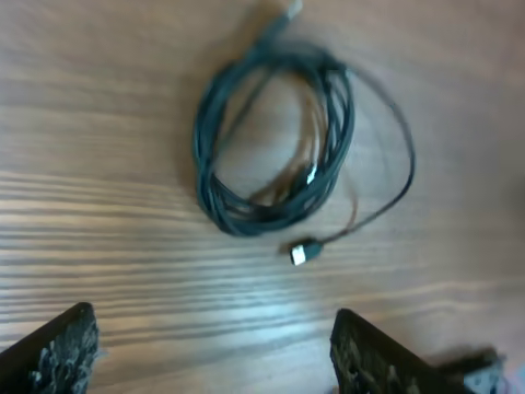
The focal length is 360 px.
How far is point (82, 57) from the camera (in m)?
0.190
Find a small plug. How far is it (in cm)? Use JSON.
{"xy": [304, 251], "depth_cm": 29.3}
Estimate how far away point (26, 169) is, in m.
0.192
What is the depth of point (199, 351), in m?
0.280
